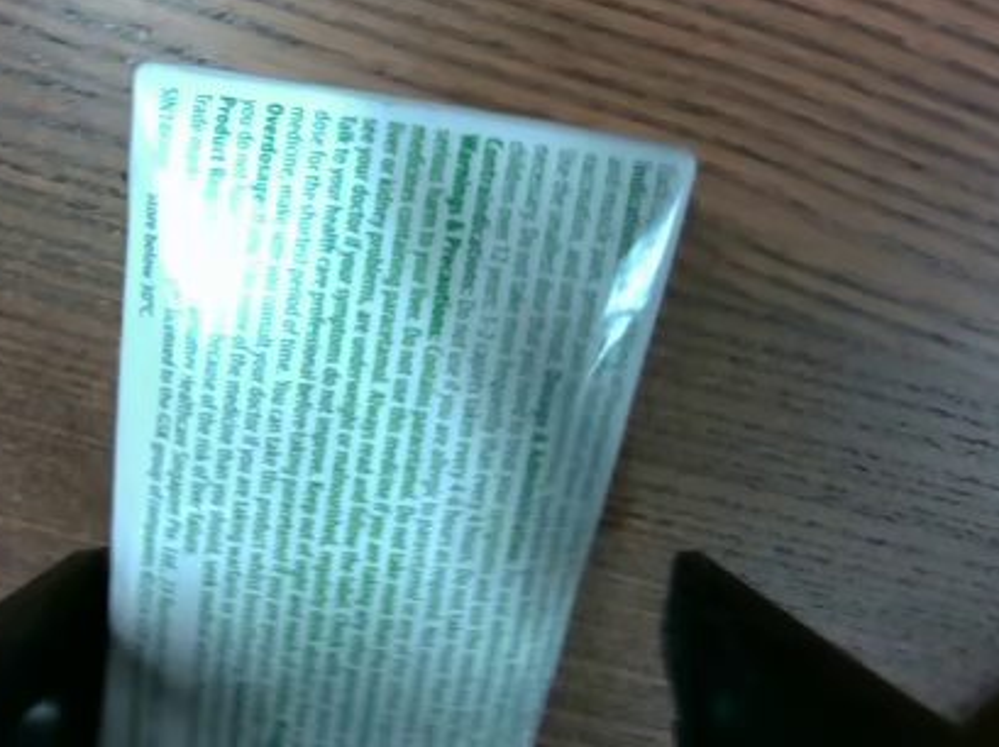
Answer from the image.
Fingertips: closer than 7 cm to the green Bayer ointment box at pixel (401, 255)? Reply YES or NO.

YES

